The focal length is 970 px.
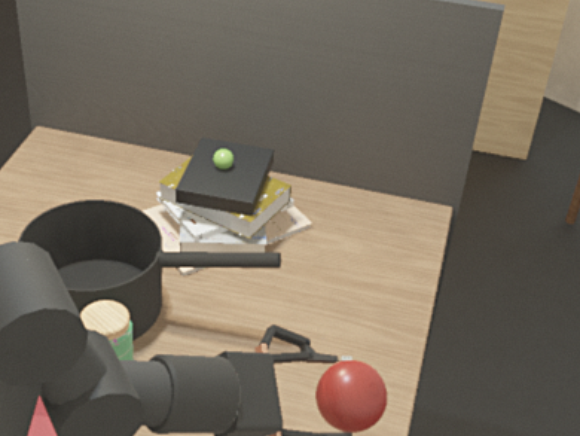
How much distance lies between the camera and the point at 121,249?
1.465 metres

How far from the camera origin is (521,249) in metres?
2.759

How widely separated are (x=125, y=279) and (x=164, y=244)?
0.092 m

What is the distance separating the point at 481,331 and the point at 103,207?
133.8cm

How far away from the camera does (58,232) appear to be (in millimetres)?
1424

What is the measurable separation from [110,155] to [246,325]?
481mm

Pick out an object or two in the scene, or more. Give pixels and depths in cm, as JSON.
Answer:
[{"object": "pot", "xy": [119, 255], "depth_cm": 147.3}, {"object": "box", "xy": [225, 183], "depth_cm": 147.9}]

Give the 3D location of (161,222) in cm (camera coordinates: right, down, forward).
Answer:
(-20.6, 0.7, 155.4)

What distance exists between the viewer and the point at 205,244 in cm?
148.3

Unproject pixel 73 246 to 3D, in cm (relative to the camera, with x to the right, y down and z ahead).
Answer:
(-32.5, 4.2, 145.3)

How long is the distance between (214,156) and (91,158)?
309 mm

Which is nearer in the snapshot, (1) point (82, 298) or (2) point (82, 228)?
(1) point (82, 298)

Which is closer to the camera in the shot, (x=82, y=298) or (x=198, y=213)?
(x=82, y=298)

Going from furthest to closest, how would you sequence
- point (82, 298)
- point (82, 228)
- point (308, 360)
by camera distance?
1. point (82, 228)
2. point (82, 298)
3. point (308, 360)

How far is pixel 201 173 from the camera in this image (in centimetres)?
149.6

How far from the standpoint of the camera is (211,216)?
149.4 centimetres

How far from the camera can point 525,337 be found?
97.54 inches

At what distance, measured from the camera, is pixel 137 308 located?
1.325 m
